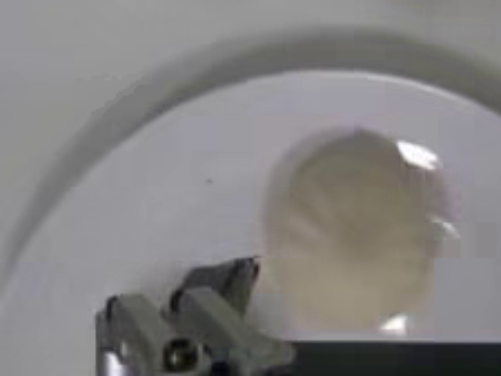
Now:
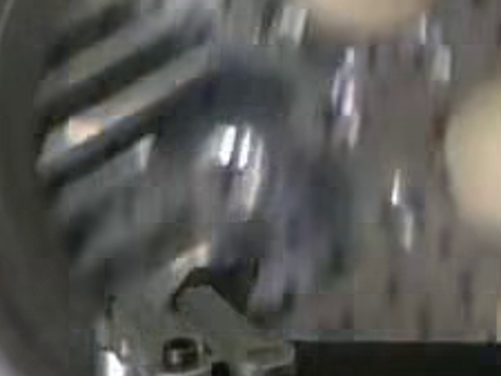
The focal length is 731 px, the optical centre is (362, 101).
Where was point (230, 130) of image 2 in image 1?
out of view
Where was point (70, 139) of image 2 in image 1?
out of view
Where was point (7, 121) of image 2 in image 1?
out of view
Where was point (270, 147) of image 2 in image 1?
out of view
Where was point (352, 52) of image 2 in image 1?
out of view
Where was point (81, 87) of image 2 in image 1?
out of view
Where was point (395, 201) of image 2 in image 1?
out of view
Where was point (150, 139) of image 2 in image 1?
out of view
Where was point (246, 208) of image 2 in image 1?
out of view
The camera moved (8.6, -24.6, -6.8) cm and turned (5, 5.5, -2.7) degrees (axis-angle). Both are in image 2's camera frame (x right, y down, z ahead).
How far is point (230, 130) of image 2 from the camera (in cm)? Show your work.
In image 1: out of view, so can't triangulate
Depth ≈ 31.5 cm
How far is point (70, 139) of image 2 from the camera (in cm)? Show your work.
In image 1: out of view, so can't triangulate
Depth ≈ 30.3 cm
